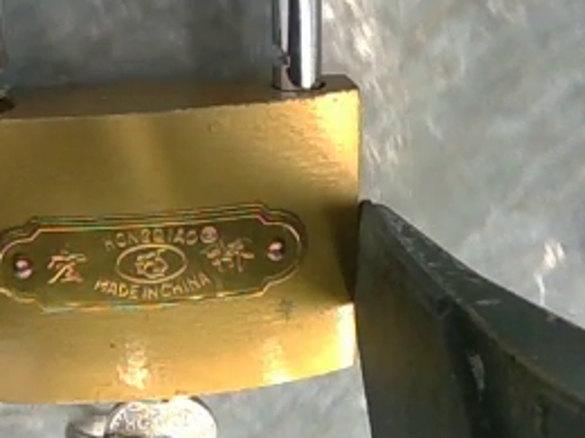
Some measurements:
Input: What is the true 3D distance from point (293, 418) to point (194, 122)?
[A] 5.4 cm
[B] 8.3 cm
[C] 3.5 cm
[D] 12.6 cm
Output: [B]
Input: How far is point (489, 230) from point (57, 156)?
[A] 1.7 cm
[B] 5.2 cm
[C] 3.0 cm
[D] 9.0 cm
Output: [D]
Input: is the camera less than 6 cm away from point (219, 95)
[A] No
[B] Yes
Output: [A]
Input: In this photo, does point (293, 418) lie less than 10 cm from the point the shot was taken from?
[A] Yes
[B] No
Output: [B]
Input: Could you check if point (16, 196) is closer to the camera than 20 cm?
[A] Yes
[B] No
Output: [A]
